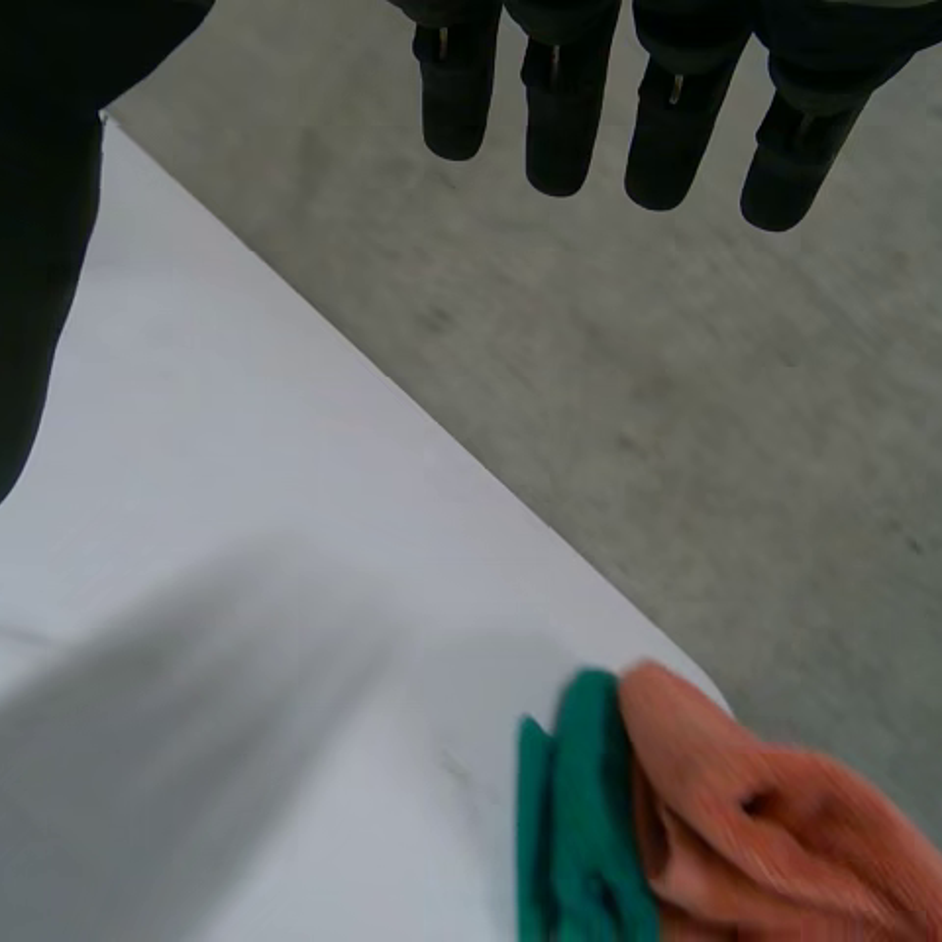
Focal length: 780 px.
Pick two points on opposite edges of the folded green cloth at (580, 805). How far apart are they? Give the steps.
Actual span ≈ 5.6 cm
Endpoints: (516, 808), (630, 804)
Span in pixels = sqrt((630 - 516)^2 + (808 - 804)^2) = 114 px
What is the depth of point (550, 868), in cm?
32.8
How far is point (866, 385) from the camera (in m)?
0.628
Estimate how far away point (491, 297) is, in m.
0.693
